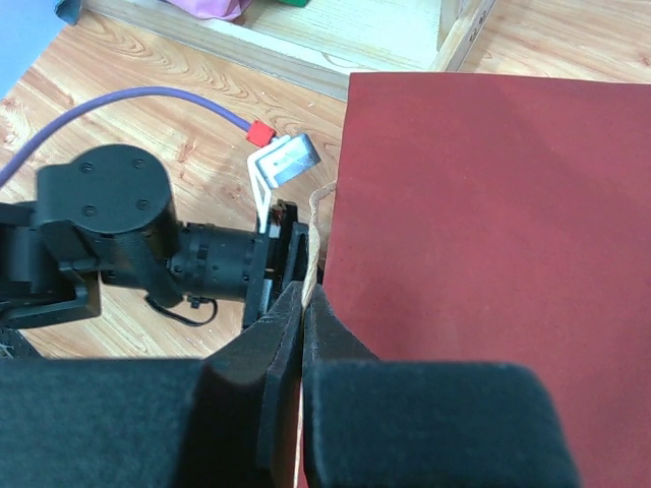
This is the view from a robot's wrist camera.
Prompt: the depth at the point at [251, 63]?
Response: 48.1 centimetres

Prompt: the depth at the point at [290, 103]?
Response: 46.7 centimetres

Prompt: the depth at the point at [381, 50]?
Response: 45.7 centimetres

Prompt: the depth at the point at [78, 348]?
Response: 43.5 centimetres

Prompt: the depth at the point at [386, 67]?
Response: 44.9 centimetres

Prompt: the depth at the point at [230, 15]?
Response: 47.7 centimetres

